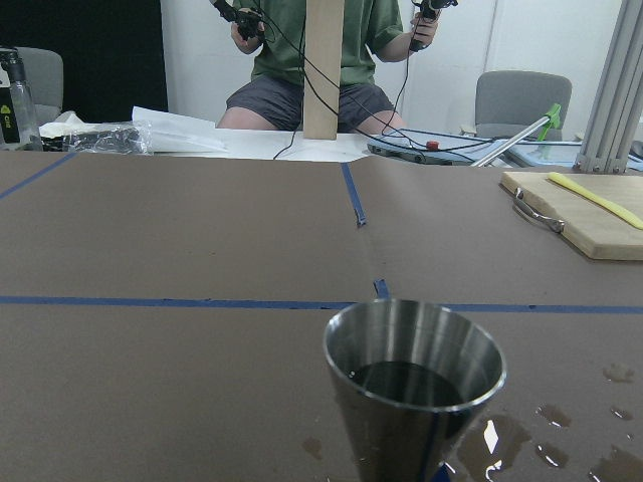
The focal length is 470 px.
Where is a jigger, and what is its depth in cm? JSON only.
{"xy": [416, 369], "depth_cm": 14.6}
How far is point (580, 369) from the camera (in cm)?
30.0
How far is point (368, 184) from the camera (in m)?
0.62
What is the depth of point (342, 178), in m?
0.64
